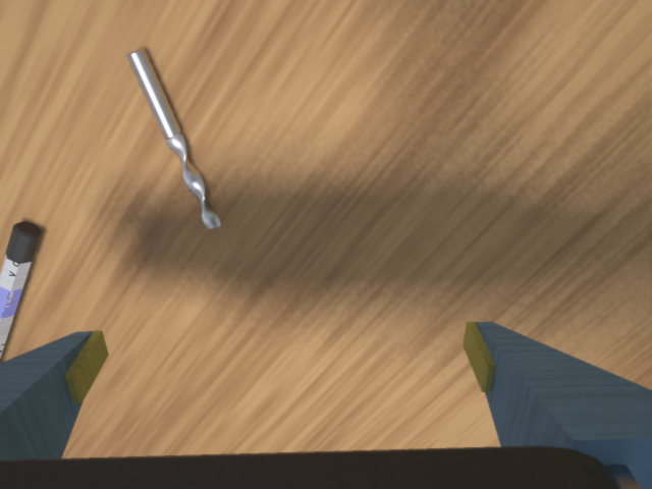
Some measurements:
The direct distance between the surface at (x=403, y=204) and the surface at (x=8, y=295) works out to 0.163 metres.
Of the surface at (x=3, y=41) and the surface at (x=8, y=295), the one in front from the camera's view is the surface at (x=3, y=41).
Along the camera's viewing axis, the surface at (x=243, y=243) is 0.198 metres out.
